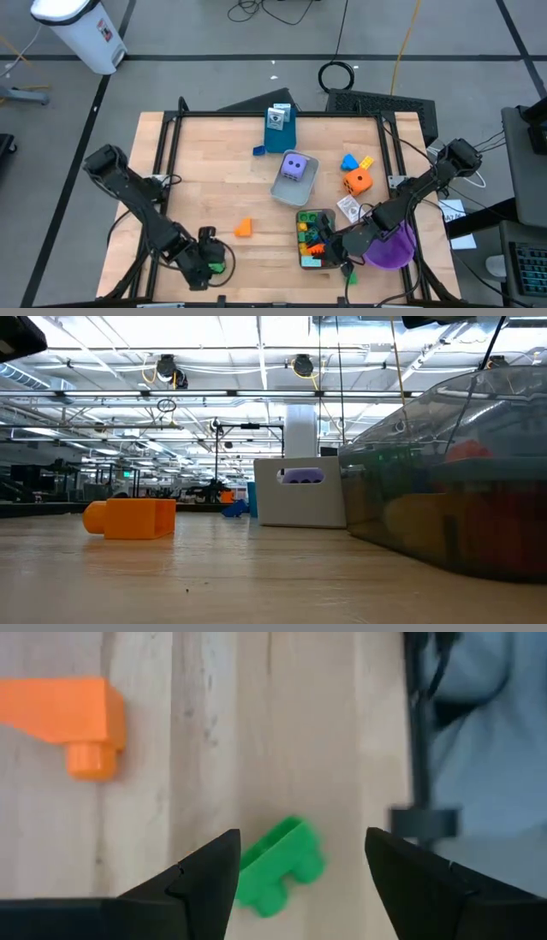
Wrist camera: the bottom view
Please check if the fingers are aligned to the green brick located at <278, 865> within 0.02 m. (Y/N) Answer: N
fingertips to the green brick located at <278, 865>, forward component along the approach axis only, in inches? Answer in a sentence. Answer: The gripper's remaining advance to be level with the green brick located at <278, 865> is 1.8 in.
